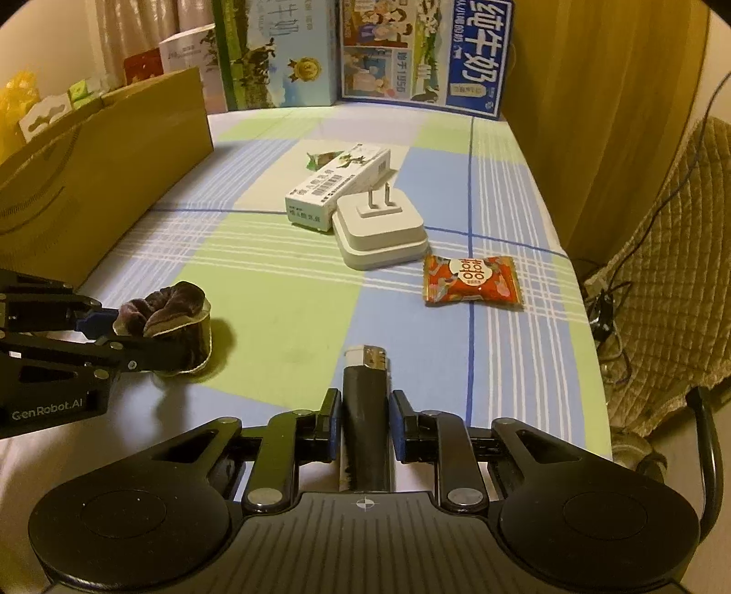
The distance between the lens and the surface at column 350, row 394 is 0.14 m.
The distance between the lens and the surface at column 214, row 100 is 0.50 m.
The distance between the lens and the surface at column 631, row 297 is 0.58 m.
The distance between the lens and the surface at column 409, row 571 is 0.04 m.
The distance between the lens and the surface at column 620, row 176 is 0.57 m.
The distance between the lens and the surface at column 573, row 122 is 0.51 m.
